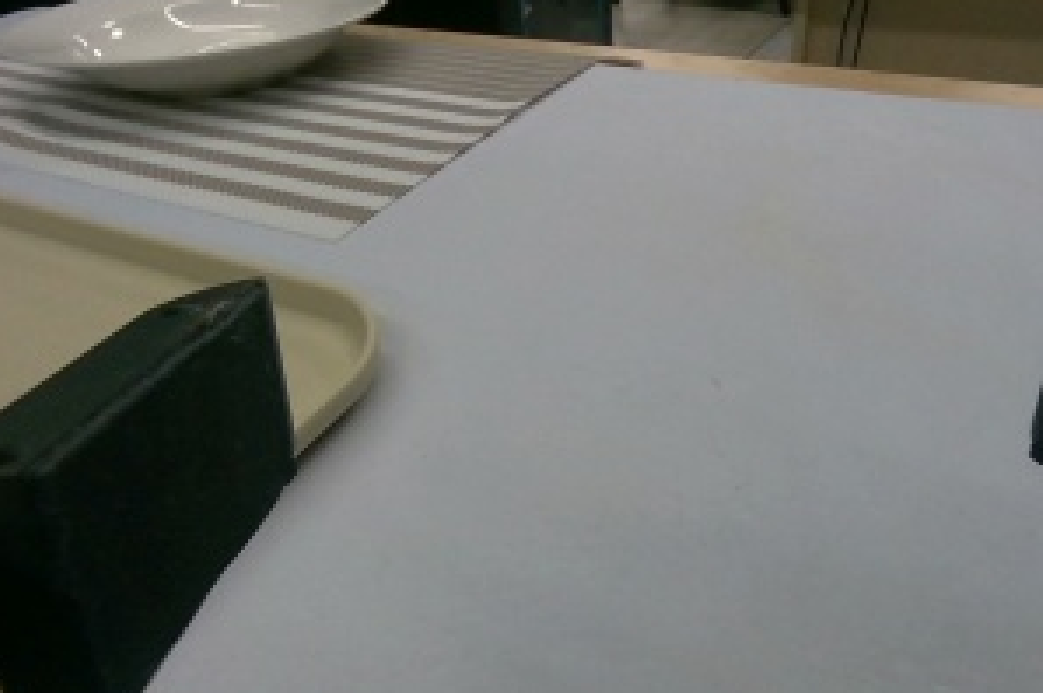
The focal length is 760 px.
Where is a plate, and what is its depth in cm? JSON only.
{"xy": [194, 29], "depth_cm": 49.9}
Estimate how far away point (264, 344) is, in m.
0.085
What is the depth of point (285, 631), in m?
0.154
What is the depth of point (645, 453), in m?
0.190
